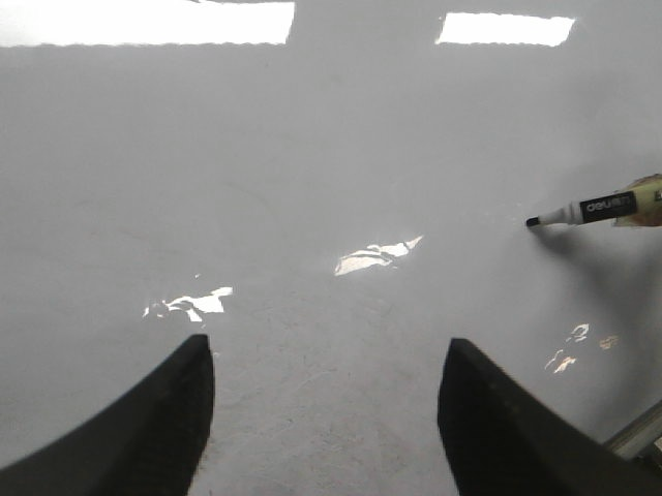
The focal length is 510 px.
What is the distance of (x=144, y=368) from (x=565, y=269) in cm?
25.6

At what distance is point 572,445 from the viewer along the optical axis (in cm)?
7.4

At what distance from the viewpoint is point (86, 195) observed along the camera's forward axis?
184 millimetres

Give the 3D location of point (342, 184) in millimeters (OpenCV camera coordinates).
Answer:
(5, -20, 243)

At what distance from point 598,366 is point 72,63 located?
338 millimetres

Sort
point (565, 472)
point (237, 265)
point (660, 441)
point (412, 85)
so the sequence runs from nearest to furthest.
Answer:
point (565, 472)
point (237, 265)
point (412, 85)
point (660, 441)

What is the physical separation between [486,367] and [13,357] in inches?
5.94

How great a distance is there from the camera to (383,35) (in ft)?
0.865

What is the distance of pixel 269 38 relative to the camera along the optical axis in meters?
0.229

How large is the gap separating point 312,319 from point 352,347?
2.5 cm

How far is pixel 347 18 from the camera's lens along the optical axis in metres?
0.252

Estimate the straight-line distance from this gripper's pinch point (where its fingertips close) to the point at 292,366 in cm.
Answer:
10.9

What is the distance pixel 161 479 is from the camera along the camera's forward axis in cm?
7.9

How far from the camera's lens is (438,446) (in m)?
0.256

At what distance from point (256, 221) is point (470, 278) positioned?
0.129 metres

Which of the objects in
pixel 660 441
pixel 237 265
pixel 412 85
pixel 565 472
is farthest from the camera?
pixel 660 441

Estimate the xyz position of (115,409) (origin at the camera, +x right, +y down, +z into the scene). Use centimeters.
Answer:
(-3.4, 2.8, 8.0)

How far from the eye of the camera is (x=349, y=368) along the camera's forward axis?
235mm

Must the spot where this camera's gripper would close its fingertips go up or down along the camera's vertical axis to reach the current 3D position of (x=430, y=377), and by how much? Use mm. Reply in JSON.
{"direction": "down", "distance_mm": 43}

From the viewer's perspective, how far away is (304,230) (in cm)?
23.0

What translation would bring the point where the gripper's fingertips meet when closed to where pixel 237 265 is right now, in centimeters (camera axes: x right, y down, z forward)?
(-3.9, -1.7, 9.6)

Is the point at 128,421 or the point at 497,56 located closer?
the point at 128,421

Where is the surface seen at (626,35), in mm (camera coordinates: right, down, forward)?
(224, -146, 391)

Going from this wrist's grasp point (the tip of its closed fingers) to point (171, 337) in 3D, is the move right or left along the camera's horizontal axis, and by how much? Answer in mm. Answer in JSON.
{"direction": "left", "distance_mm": 61}

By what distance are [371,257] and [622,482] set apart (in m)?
0.184
